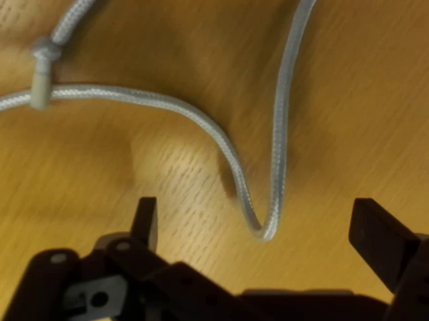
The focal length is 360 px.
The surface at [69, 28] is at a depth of 15.2 cm.
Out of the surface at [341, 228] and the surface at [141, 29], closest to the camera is the surface at [141, 29].
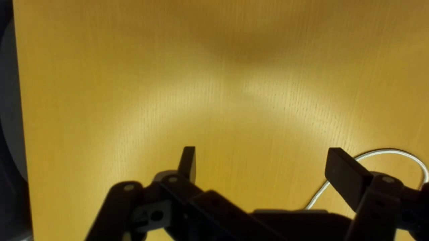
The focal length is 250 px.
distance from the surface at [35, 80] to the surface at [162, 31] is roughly 23.8 cm
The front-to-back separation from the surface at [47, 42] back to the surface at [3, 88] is 8.0 cm.
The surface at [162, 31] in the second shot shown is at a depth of 37.8 cm.
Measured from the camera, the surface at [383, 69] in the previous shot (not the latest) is 20.1 cm away.
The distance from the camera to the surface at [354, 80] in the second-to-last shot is 19.8 cm.
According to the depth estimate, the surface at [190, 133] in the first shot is 18.4 cm from the camera.
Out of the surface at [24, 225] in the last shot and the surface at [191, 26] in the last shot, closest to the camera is the surface at [191, 26] in the last shot.
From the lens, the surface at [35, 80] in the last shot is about 41.8 cm away.
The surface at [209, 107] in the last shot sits 41.0 cm from the camera.
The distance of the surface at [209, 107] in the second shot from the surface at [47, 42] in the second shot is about 28.2 cm.
